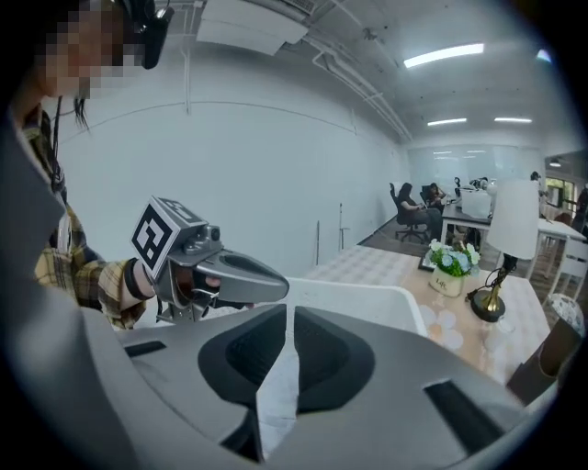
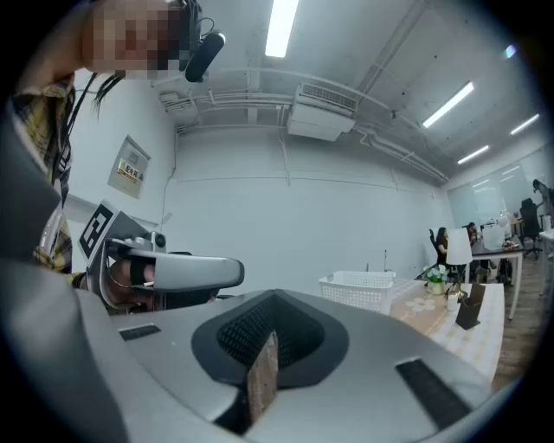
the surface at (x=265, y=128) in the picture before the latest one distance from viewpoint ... 117cm
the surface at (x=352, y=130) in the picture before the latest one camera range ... 203cm
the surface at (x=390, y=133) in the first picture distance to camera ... 323cm
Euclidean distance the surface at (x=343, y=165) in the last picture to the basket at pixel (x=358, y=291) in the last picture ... 223cm
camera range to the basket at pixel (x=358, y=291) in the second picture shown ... 46cm
